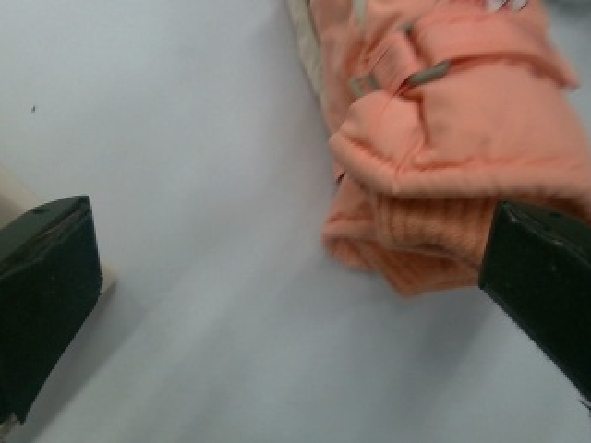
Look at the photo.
Question: How far is the spot at <96, 189> from me, looking through this camera? [metres] Just the number.
Answer: 0.198

Question: What's the range from the camera to the spot at <226, 375>? [metres] Just the number.
Answer: 0.177

Question: Estimate depth: the spot at <558, 307>. [metres] Just the number.
Answer: 0.073

Question: I'd like to know how much farther the spot at <276, 32> is than the spot at <74, 362> from where the camera is. [metres] Just the number.
Answer: 0.077

